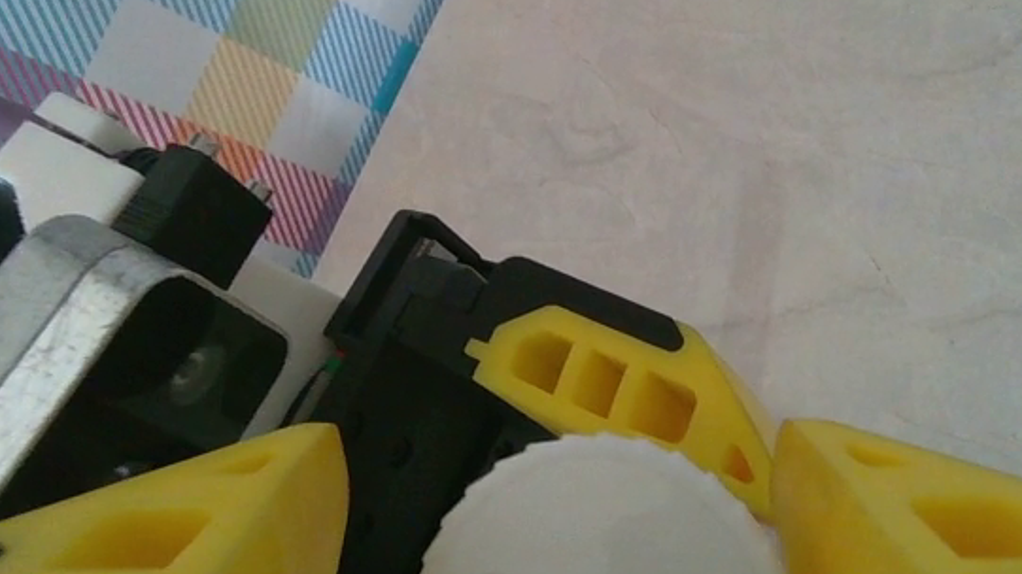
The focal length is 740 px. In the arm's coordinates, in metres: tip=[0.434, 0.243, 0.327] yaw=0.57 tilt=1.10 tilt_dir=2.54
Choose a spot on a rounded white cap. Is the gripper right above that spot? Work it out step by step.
Rounded white cap: at (586, 533)
Going straight down, the gripper lands at: (554, 461)
Offset right in the image ≈ 0.010 m
Offset up in the image ≈ -0.009 m
Image right, in the arm's axes = (cos(yaw), sin(yaw)) = (cos(0.57), sin(0.57)) = (0.842, 0.540)
Image up, in the arm's axes = (-sin(yaw), cos(yaw)) = (-0.540, 0.842)
Move = offset right * image right + offset up * image up = 0.010 * (0.842, 0.540) + (-0.009) * (-0.540, 0.842) = (0.013, -0.002) m
Target = tip + move = (0.434, 0.243) + (0.013, -0.002) = (0.447, 0.241) m
Distance to move = sqrt(0.013^2 + (-0.002)^2) = 0.013 m
Lined up (within 0.02 m)? 0.013 < 0.02, so yes
